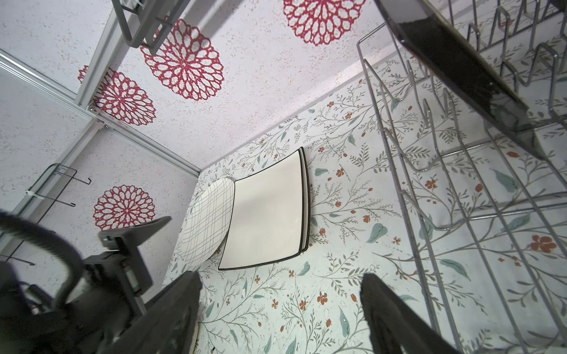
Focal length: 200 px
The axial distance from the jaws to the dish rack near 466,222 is four inches.
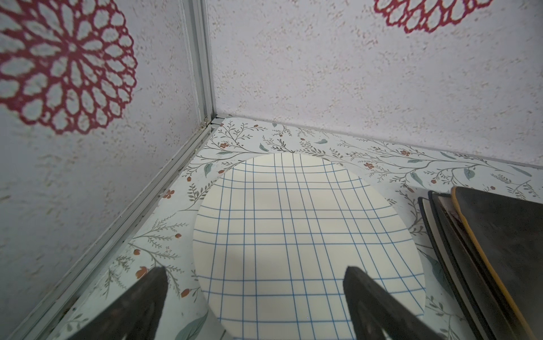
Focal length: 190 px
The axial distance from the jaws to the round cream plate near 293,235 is four inches.
